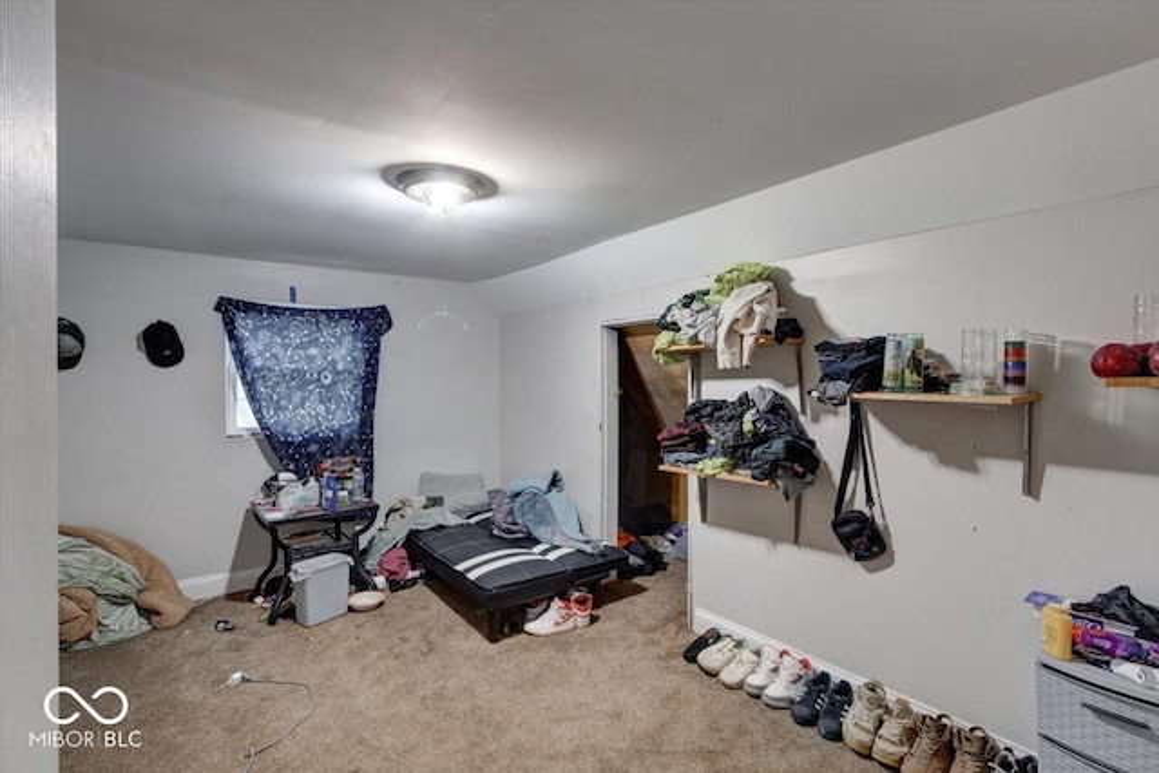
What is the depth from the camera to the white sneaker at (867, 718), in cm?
219.7
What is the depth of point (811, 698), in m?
2.40
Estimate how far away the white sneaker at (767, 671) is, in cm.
257.6
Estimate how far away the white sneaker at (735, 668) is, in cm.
264.3
